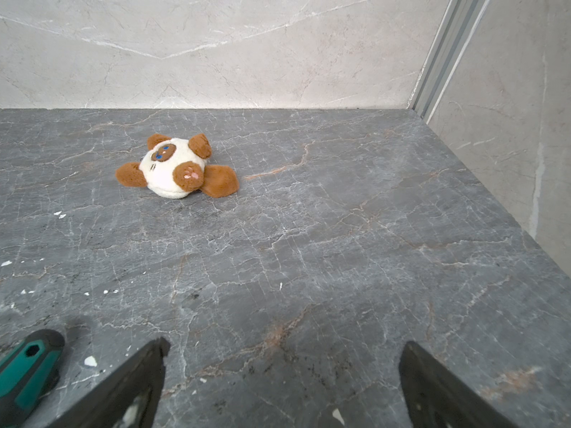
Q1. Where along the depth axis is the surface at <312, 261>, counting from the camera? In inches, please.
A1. 8.4 inches.

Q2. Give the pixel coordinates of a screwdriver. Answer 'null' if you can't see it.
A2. <11, 382>

